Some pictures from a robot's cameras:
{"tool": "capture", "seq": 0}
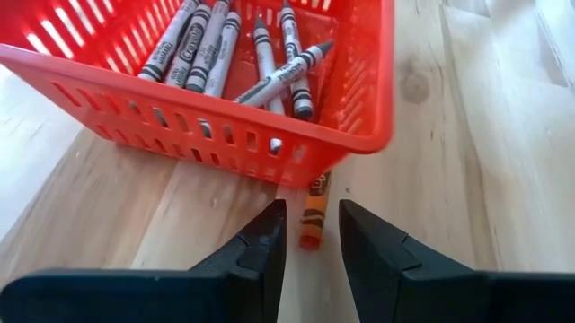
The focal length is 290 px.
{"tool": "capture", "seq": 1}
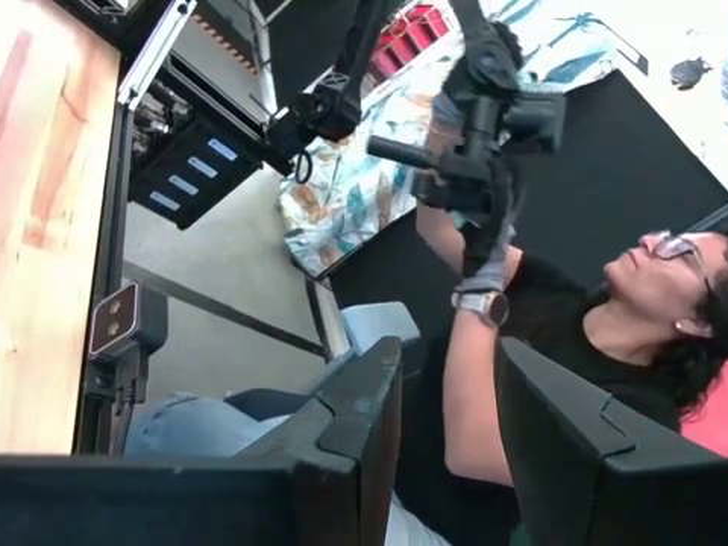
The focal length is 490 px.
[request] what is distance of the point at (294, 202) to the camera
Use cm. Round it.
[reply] The point at (294, 202) appears at a camera distance of 270 cm.
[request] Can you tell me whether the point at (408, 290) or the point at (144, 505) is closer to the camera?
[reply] Of the point at (408, 290) and the point at (144, 505), nearest the camera position is the point at (144, 505).
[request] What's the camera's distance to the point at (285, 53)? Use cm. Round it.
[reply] The photo places the point at (285, 53) at a depth of 379 cm.
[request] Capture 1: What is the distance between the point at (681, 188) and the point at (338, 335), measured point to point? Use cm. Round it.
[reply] The Euclidean distance from the point at (681, 188) to the point at (338, 335) measures 158 cm.
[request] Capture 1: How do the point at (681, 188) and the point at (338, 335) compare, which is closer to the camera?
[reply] Of the two, the point at (681, 188) and the point at (338, 335), the one nearest the camera is the point at (681, 188).
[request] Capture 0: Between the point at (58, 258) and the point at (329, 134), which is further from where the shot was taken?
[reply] From the camera's viewpoint, the farther of the point at (329, 134) and the point at (58, 258) is the point at (58, 258).
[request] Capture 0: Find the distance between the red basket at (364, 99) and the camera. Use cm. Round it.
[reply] The camera depth at the red basket at (364, 99) is 9 cm.
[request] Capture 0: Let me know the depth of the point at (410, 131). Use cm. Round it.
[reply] In camera coordinates, the point at (410, 131) has a depth of 15 cm.
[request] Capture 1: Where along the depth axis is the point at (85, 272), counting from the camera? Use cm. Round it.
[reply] The z-distance from the camera to the point at (85, 272) is 40 cm.
